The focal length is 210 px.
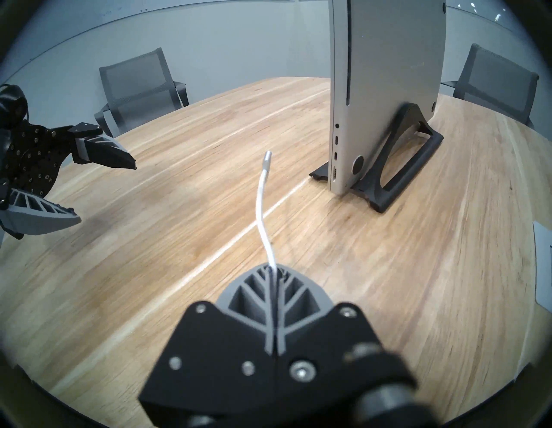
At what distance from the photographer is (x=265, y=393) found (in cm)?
4.4

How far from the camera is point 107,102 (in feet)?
3.94

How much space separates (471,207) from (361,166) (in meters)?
0.13

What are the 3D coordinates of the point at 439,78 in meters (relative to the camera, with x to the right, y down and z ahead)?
(0.269, -0.211, 0.280)

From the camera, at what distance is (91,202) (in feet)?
0.91

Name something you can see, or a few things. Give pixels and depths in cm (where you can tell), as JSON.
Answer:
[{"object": "ports", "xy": [336, 155], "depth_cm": 18.3}, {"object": "connector", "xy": [267, 157]}]

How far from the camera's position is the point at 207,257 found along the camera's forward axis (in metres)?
0.19

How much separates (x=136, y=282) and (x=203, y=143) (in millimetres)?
269

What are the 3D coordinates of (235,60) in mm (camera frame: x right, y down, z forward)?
(-324, -1274, 1682)

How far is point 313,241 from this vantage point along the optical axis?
0.626 ft

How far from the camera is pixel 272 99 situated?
529 millimetres

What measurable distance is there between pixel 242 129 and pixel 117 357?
38.3 cm

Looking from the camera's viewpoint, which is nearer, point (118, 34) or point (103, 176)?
point (103, 176)

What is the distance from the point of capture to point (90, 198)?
0.29m

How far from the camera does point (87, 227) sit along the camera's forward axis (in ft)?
0.78

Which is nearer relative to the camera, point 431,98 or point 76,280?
point 76,280

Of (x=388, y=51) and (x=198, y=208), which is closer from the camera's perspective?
(x=388, y=51)

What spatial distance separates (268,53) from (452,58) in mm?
1656
